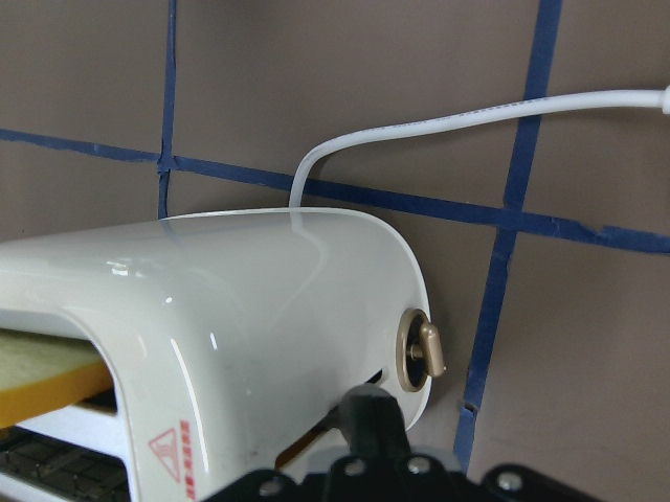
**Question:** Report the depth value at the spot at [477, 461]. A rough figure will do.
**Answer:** 27cm or so.

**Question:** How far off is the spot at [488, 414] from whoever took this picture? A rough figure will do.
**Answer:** About 26cm.

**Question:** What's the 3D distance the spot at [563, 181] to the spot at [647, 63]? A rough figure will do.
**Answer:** I'd say 6cm.

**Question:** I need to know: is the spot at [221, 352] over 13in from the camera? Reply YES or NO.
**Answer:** NO

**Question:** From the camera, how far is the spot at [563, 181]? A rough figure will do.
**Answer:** 23cm or so.

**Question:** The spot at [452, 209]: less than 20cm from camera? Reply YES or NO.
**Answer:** NO

